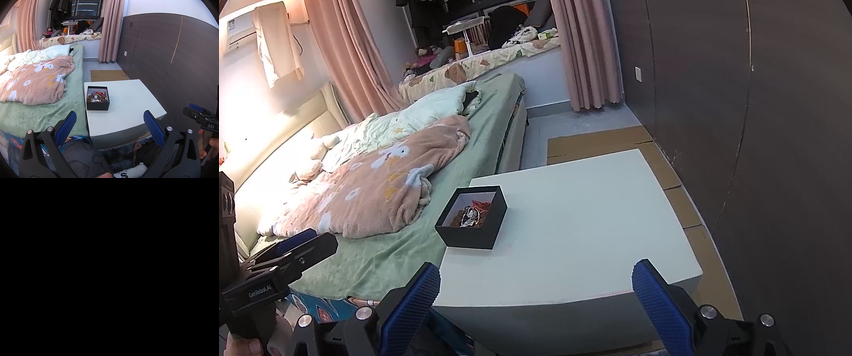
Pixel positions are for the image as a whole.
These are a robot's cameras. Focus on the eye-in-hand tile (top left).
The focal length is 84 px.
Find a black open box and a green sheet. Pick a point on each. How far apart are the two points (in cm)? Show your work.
Black open box: pixel (97, 105), depth ~ 37.7 cm
Green sheet: pixel (41, 113), depth ~ 31.2 cm
Difference across the image ~ 30.5 cm
Depth difference = 37.7 - 31.2 = 6.5 cm
Distance = sqrt(difference across the image**2 + depth difference**2) = sqrt(30.5**2 + 6.5**2) = 31.2 cm
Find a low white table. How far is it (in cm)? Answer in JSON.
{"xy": [130, 104], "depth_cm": 46.2}
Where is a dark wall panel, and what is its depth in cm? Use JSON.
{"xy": [170, 54], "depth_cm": 64.3}
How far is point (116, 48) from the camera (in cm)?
180.9
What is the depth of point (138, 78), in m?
1.267
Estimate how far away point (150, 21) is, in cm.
78.0
